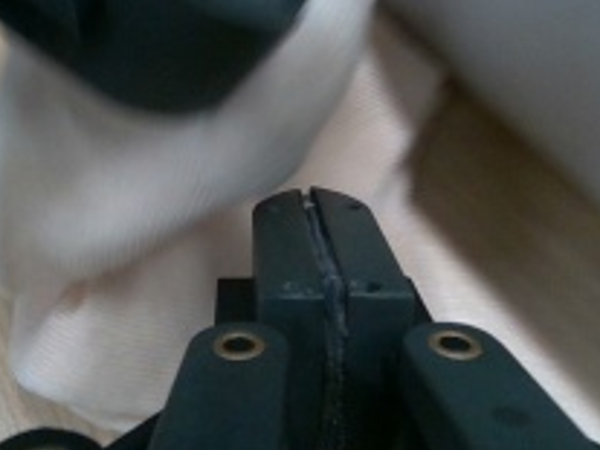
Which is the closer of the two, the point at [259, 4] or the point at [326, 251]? the point at [259, 4]
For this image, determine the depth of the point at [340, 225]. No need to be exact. 0.09 m
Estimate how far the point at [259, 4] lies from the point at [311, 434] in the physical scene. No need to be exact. 0.05 m
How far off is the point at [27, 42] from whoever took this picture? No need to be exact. 0.07 m
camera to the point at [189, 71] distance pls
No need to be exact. 0.07 m
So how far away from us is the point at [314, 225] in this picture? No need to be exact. 0.09 m
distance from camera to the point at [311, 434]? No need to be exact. 0.08 m
